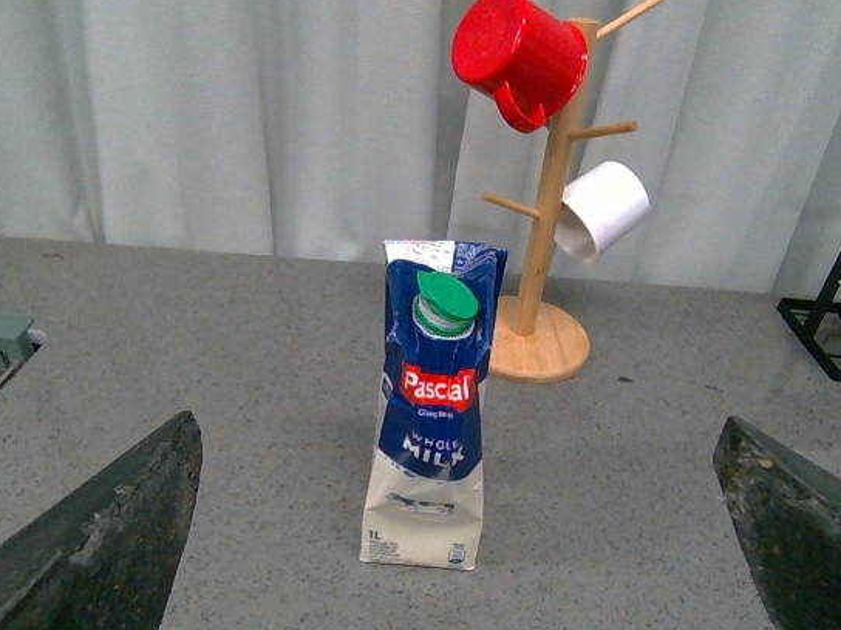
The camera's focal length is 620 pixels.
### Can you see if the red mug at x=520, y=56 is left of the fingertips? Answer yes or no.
no

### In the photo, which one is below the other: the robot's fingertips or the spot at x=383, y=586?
the spot at x=383, y=586

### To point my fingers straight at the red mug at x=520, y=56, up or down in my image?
up

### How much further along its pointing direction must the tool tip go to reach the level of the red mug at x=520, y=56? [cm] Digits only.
35.3

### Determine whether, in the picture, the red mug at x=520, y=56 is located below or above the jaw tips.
above

